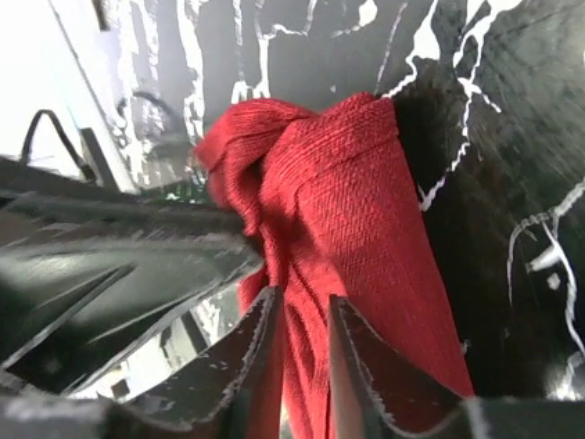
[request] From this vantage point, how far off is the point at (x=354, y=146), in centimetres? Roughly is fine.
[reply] It's about 12 cm away.
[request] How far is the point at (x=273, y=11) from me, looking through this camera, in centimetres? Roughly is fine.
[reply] The point at (x=273, y=11) sits about 17 cm away.
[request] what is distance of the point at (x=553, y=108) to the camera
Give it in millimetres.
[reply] That's 95 mm.
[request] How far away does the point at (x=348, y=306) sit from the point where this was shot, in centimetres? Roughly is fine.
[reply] About 12 cm.
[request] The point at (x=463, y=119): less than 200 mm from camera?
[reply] Yes.
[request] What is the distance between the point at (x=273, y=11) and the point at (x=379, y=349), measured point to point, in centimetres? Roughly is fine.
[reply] Best guess: 11 cm.
